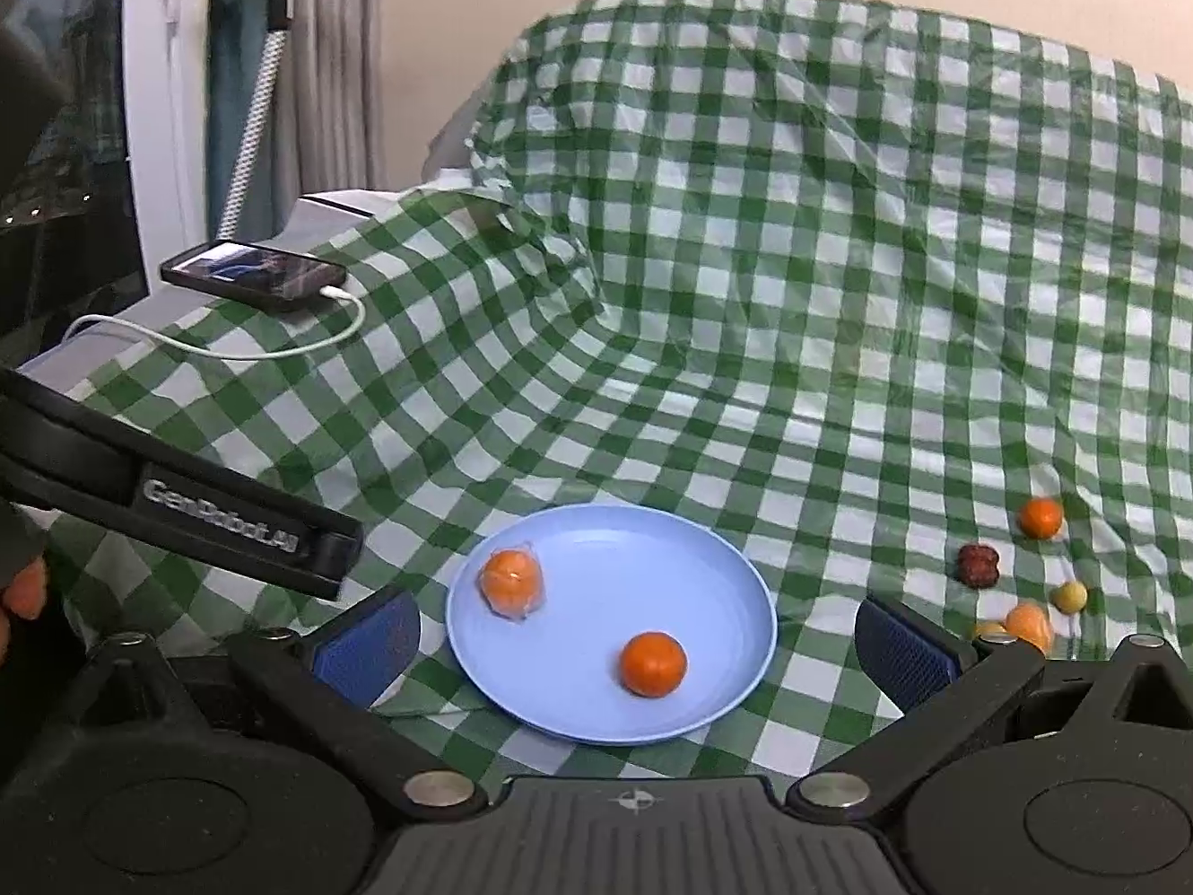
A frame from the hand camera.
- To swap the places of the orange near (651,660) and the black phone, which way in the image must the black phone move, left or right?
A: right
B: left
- A
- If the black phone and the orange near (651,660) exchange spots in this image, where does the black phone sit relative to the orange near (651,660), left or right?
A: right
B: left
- A
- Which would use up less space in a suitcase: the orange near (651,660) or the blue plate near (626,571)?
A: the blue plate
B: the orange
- B
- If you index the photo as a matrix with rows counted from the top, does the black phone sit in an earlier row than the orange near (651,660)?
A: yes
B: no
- A
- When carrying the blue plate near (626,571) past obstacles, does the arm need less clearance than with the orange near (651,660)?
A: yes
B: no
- B
